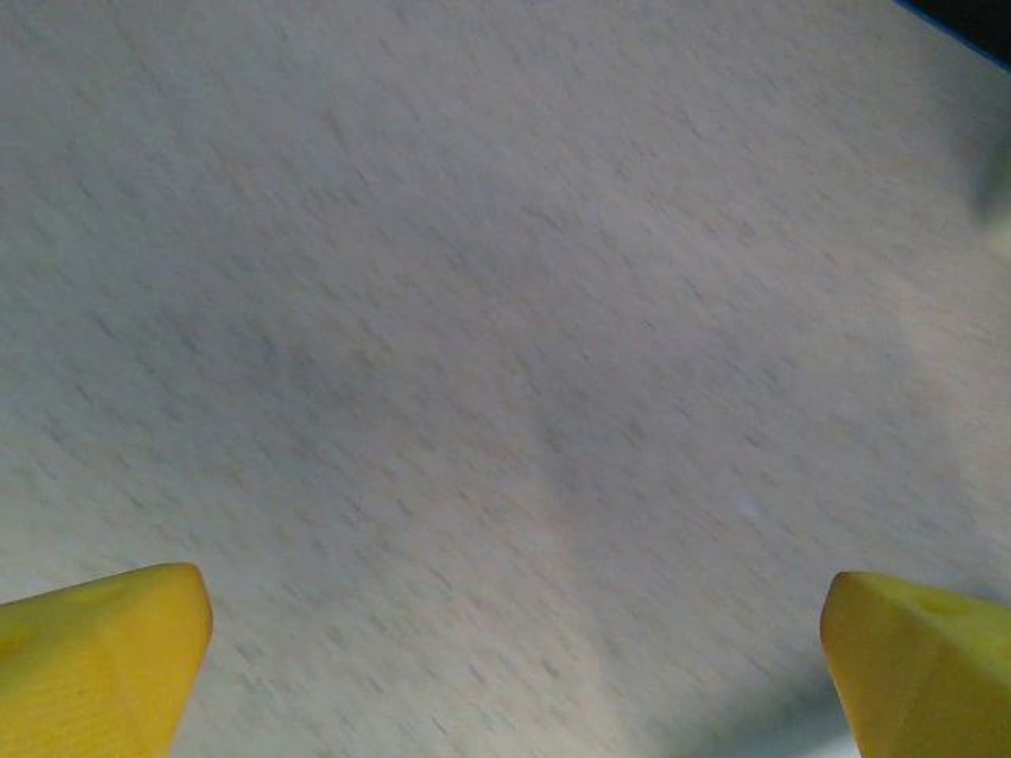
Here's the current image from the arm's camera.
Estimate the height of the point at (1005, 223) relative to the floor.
Approximately 0.015 m
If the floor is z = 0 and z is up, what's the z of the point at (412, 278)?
Approximately 0.000 m
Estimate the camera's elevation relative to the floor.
Approximately 0.238 m
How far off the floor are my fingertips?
Approximately 0.144 m
